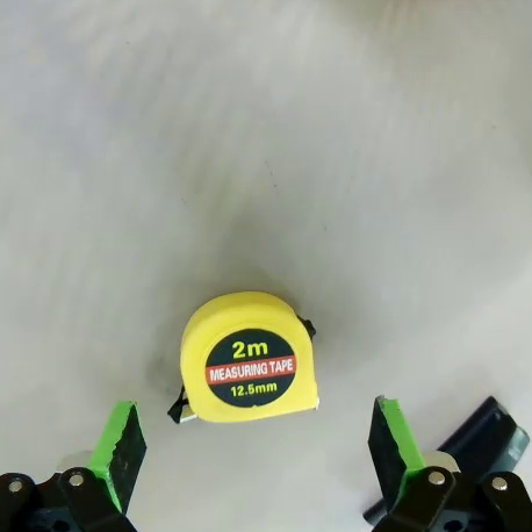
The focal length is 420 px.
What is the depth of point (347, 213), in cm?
18.3
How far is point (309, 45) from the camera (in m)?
0.157
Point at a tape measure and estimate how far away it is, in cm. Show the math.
Position in the image: (246, 346)
Edges: (180, 360), (312, 353)
Size in the image = √((312 - 180)² + (360 - 353)²) = 132 px
Actual size ≈ 5.7 cm
Depth = focal length · actual size / size in the image = 420 · 5.7 / 132 = 18.1 cm
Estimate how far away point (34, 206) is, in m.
0.165
